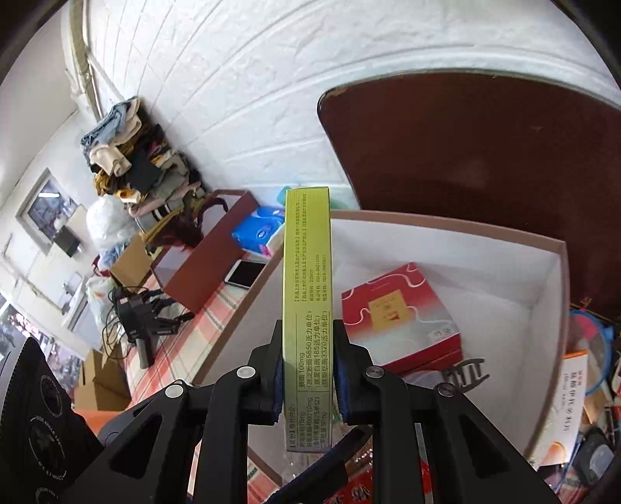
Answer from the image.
<question>Which object, point (262, 219) or point (403, 240), has more distance to the camera?</question>
<answer>point (262, 219)</answer>
<question>Which object, point (230, 399) or point (294, 387), has more distance to the camera?</question>
<answer>point (294, 387)</answer>
<question>Kindly provide the distance between point (403, 240) and point (230, 399). Report lengths in centimeters. Number only.</question>
<answer>23.4</answer>
<question>Tell me how far it is between point (262, 219) and point (391, 267). Report lengths in centimeters. Number only.</question>
<answer>29.4</answer>
<question>Is point (257, 309) less than 20 centimetres out from the lens? Yes or no?</question>
<answer>No.</answer>
<question>What's the distance from my viewpoint to point (199, 73)? Report lengths in centimeters. Number only.</question>
<answer>23.6</answer>
<question>So how far away from us is point (391, 267) in this picture? Report lengths in centimeters. Number only.</question>
<answer>29.7</answer>
